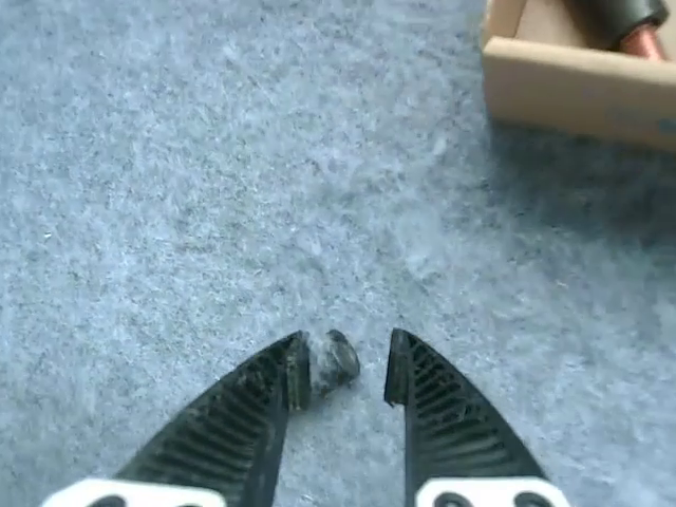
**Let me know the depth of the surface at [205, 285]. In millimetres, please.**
Roughly 187mm.

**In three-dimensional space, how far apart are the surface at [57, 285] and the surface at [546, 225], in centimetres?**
The distance is about 20.1cm.

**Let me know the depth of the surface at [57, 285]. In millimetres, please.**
I'd say 211mm.

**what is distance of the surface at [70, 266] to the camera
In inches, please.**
The depth is 8.2in.

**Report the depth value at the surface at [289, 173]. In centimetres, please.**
It's roughly 17.7cm from the lens.

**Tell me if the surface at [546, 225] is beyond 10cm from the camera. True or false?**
True.

